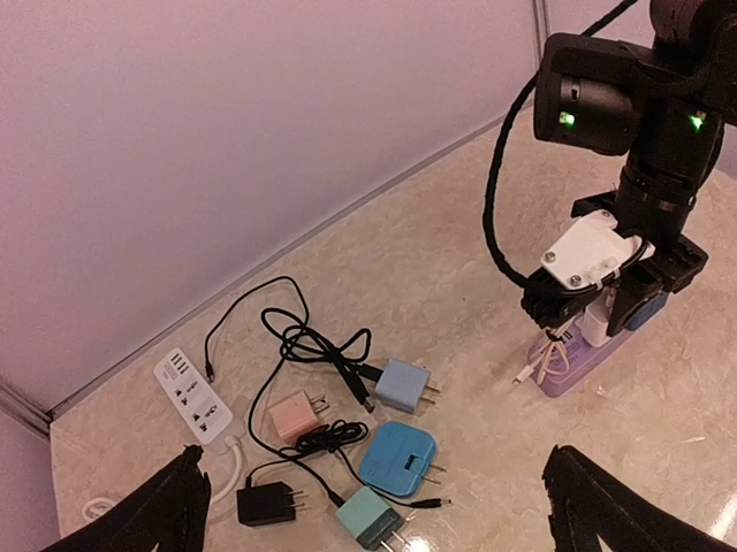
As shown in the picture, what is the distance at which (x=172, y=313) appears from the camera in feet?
1.911

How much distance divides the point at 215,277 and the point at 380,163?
32.8 centimetres

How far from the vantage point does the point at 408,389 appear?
37.1cm

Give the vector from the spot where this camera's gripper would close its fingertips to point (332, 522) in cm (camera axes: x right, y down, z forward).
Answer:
(-3.5, 17.2, 22.7)

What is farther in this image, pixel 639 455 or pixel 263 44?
pixel 263 44

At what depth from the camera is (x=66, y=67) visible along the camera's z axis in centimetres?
33.5

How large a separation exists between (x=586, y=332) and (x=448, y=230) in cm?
26.3

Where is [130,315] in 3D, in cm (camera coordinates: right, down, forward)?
(-36.1, 5.9, 54.1)

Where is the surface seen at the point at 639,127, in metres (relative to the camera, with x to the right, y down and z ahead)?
(0.162, -0.090, 0.196)

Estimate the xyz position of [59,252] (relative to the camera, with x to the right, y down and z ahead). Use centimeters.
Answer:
(-41.4, -3.2, 43.3)

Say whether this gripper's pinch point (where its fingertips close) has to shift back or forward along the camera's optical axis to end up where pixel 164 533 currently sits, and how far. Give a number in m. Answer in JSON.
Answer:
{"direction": "back", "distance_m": 0.022}

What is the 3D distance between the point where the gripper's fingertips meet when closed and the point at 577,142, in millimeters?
216

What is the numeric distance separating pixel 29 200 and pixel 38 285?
12.4 centimetres

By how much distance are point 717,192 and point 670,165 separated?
448 mm

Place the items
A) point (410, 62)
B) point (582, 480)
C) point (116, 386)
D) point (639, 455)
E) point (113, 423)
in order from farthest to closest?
point (410, 62), point (116, 386), point (113, 423), point (639, 455), point (582, 480)

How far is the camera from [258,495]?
331mm

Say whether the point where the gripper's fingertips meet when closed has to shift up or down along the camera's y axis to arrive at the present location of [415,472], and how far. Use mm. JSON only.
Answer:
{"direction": "down", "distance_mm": 119}

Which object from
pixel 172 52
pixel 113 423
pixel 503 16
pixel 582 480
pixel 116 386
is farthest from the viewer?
pixel 503 16

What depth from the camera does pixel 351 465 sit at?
0.359m

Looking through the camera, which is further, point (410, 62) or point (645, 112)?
point (410, 62)

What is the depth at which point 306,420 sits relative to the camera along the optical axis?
0.375 metres

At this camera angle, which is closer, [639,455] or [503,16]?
[639,455]

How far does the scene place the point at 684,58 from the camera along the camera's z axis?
157 millimetres

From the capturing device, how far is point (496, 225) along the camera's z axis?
53.2cm

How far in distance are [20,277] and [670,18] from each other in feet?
2.329

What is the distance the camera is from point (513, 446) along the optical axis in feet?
1.081

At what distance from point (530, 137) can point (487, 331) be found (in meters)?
0.426
